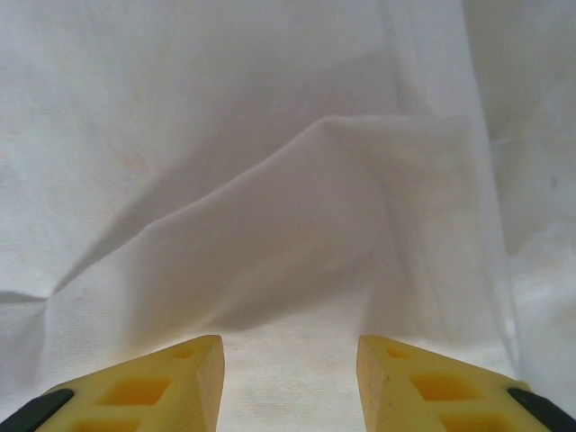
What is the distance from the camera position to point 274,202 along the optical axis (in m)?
0.099

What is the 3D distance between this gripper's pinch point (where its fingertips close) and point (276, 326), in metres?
0.014

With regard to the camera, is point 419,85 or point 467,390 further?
point 419,85

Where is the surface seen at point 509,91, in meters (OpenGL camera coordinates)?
(0.058, 0.034, -0.091)

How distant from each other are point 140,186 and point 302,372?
0.074 m

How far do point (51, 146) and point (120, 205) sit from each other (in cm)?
2.5

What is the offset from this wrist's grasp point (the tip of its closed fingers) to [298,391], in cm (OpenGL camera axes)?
(0.3, -1.9, -1.8)

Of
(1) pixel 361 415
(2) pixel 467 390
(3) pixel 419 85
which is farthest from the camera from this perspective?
(1) pixel 361 415

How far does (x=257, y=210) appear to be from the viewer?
100 mm

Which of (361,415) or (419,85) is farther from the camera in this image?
(361,415)

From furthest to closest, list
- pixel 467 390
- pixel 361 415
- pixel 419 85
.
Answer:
pixel 361 415 → pixel 419 85 → pixel 467 390

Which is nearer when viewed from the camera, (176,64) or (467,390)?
(467,390)

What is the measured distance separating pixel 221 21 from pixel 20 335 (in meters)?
0.112

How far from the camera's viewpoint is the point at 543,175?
0.314 ft

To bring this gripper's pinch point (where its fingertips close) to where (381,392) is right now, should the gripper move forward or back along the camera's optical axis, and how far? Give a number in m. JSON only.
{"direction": "back", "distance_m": 0.021}

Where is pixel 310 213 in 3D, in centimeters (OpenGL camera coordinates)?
(0.6, 0.2, -9.9)

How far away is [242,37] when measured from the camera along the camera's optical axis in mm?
91

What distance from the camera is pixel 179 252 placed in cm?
10.3

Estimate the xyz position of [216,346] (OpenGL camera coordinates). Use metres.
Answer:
(-0.017, -0.031, -0.085)

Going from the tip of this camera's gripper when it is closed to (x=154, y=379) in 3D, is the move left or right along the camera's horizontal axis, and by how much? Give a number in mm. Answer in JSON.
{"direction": "left", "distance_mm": 27}

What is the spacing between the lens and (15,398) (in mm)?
115

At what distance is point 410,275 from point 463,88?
5.3cm

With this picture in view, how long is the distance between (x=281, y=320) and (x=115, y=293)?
51 millimetres

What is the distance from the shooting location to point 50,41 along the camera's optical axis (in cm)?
9.2

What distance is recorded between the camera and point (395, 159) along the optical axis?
96mm

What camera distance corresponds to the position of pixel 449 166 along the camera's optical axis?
0.315 ft

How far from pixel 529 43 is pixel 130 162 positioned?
0.359 ft
